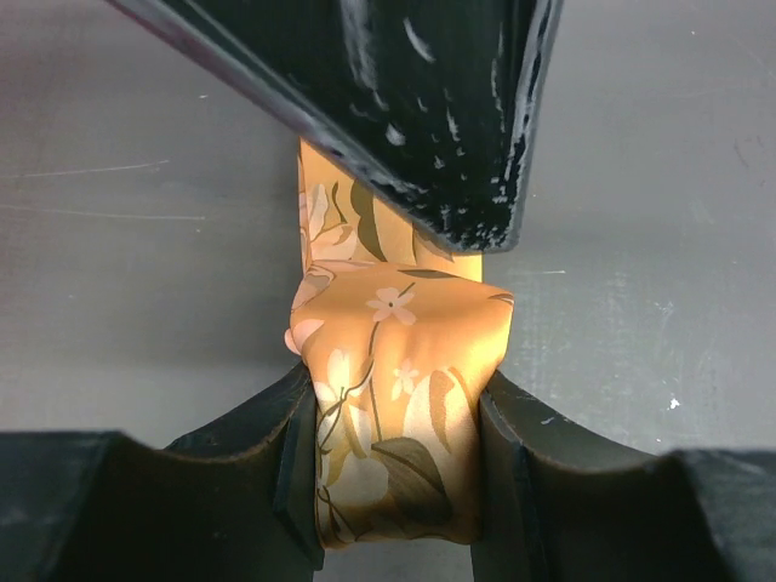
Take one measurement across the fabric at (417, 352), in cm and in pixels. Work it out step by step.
True span ≈ 5.1 cm
Edge pixels: (287, 343), (501, 359)
Span in pixels = √((501 − 287)² + (359 − 343)²) = 215 px
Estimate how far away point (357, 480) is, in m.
0.096
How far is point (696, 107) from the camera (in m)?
0.161
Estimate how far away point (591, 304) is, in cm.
15.2
